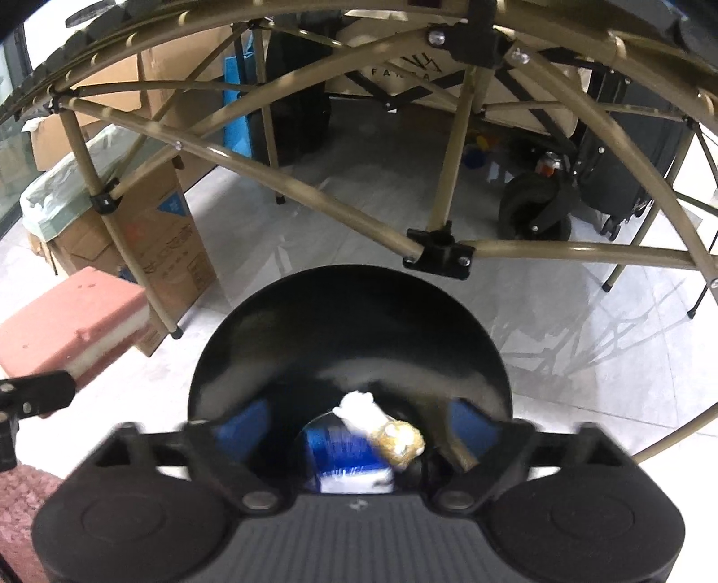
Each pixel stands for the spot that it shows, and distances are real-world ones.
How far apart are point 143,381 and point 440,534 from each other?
2.013 ft

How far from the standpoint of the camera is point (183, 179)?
2.712ft

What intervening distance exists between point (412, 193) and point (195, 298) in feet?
1.915

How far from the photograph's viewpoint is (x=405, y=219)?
0.750 meters

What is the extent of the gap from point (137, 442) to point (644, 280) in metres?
1.036

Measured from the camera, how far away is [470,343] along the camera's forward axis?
0.823 feet

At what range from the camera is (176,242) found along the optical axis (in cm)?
50.1

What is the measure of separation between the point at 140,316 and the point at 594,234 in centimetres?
102.7

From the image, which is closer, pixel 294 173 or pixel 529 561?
pixel 529 561

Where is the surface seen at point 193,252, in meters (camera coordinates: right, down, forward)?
(-0.309, -0.131, 0.549)

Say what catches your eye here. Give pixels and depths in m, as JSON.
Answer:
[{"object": "black bowl", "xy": [350, 340], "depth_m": 0.343}, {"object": "trash", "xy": [382, 425], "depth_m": 0.396}]

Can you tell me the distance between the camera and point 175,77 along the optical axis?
0.555m

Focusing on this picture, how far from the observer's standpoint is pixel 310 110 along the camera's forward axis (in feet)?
2.077

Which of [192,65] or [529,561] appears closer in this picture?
[529,561]

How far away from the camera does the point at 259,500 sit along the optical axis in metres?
0.057

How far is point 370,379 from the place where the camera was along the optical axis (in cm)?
40.8

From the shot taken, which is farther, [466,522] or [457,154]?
[457,154]

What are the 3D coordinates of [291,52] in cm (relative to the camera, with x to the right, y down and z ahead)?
(-14.7, -57.3, 51.8)
